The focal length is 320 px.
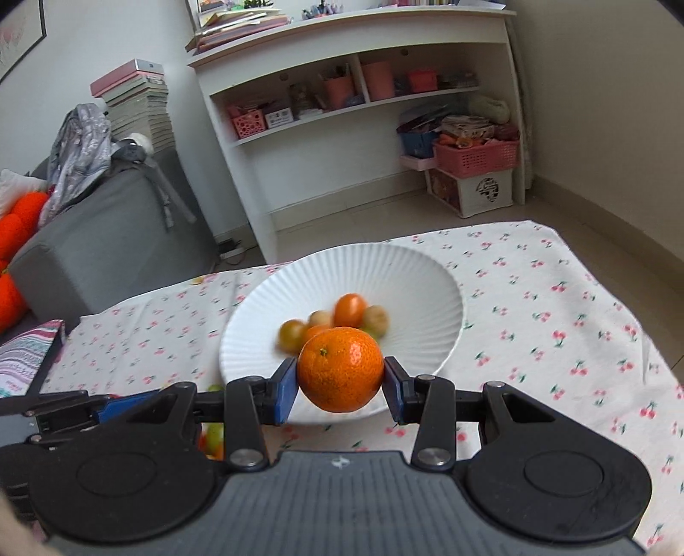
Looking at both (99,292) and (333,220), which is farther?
(333,220)

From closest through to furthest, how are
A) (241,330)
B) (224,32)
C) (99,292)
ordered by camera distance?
(241,330) → (99,292) → (224,32)

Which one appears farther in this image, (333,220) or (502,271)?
(333,220)

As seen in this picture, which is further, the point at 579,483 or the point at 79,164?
the point at 79,164

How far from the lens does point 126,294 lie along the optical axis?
1.943 feet

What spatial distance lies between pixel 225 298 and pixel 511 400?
0.377 metres

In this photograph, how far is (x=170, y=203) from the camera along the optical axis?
0.820 m

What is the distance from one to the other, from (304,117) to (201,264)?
24.78 inches

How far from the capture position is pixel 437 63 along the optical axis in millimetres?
1032

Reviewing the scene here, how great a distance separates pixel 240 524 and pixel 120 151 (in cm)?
94.8

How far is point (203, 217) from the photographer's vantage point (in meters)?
1.150

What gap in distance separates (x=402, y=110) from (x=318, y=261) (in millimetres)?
1146

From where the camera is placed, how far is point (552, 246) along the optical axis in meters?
0.303

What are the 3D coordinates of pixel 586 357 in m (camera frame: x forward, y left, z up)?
(0.194, -0.198, -0.053)

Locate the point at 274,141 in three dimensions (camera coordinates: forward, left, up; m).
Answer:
(1.167, 0.261, 0.602)

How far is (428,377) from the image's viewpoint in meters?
0.102

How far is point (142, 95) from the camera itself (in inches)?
28.98

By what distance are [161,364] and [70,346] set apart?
28.9 cm

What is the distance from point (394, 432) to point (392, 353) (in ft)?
0.212

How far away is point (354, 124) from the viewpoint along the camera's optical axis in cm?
119.1

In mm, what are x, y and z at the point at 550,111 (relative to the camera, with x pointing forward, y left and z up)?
(784, -726, 618)

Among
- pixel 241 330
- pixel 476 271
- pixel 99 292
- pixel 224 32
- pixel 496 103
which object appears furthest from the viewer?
pixel 496 103

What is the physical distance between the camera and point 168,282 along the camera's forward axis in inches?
31.12
